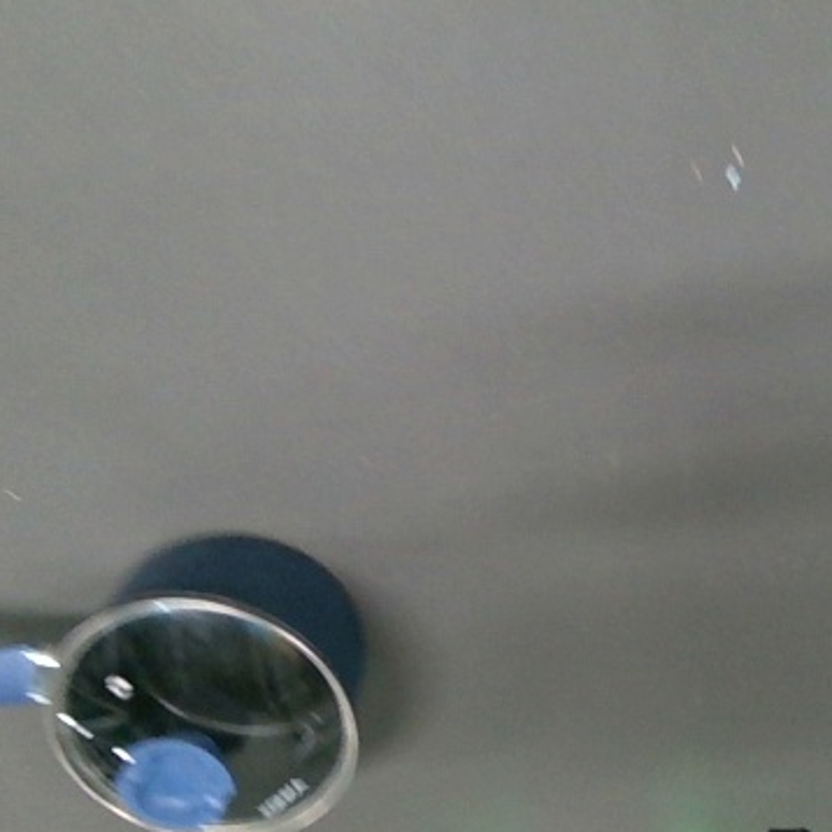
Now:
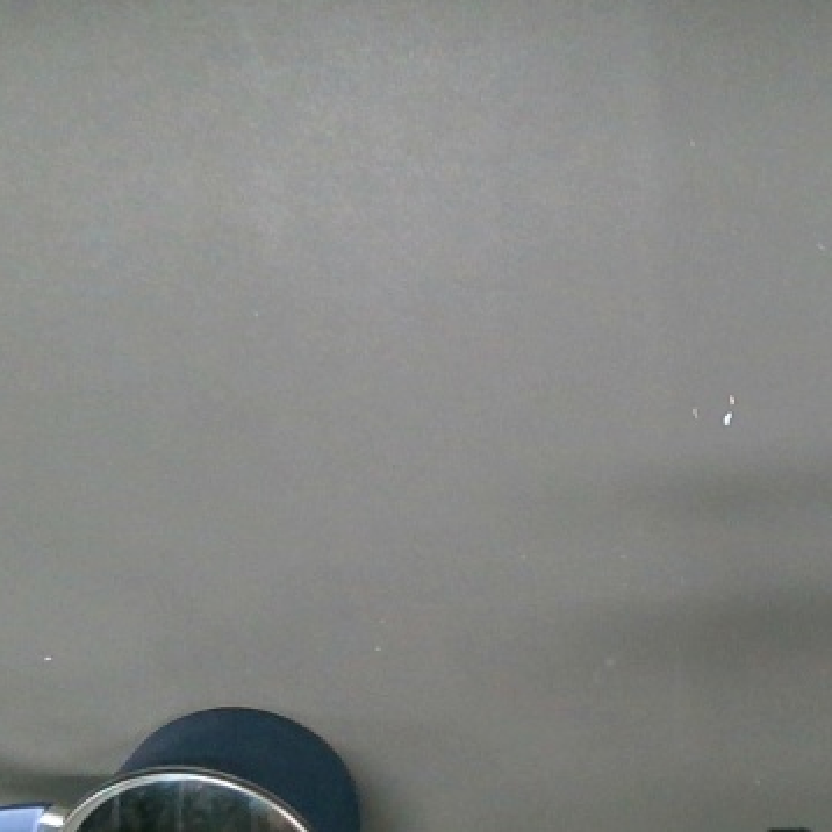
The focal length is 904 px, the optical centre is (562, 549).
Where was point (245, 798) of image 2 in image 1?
[245, 624]
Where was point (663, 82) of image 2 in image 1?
out of view
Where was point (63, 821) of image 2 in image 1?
[58, 661]
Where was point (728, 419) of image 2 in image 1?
[733, 178]
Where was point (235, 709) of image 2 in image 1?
[222, 536]
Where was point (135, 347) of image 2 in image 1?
[54, 127]
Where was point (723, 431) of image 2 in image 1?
[727, 199]
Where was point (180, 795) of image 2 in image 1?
[176, 626]
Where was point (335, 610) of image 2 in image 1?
[317, 422]
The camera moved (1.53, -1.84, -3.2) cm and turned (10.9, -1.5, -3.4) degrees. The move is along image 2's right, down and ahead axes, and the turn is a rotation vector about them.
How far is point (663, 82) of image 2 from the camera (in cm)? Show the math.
In image 1: out of view, so can't triangulate
Depth by eye ≈ 46.7 cm
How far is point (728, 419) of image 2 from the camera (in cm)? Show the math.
In image 1: (733, 178)
Lens distortion: small
Without the rotation = (733, 178) rotated by (-10.9, 1.5, 3.4) degrees = (763, 376)
Shift in y = 376 − 419 = -43 px
Pixels from centre = 376 − 549 = -173 px
Depth = (focal length × move down − pixels from centre × move ahead) / shift = (904 × (-1.84) − (-173) × (-3.2)) / (-43) = (-1663.36 − 553.6) / (-43) = -2216.96 / (-43) = 51.6 cm
